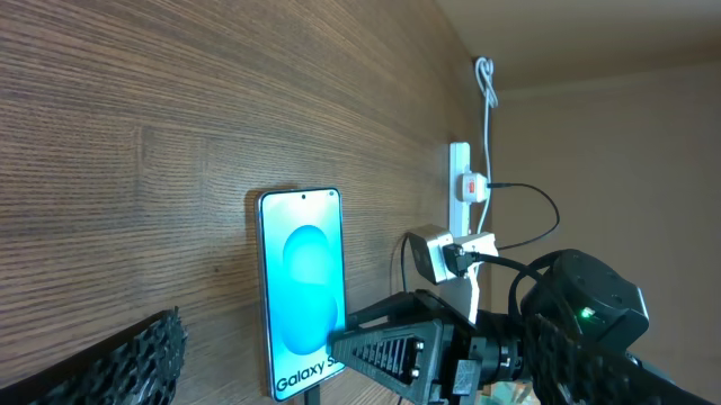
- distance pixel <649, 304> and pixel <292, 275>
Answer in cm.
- 90.2 cm.
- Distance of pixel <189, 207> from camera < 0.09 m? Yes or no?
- No.
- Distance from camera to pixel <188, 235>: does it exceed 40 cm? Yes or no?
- No.
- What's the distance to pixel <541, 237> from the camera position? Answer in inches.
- 36.1 in.
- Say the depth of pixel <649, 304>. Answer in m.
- 0.808 m.
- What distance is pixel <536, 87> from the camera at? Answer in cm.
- 93.5 cm.
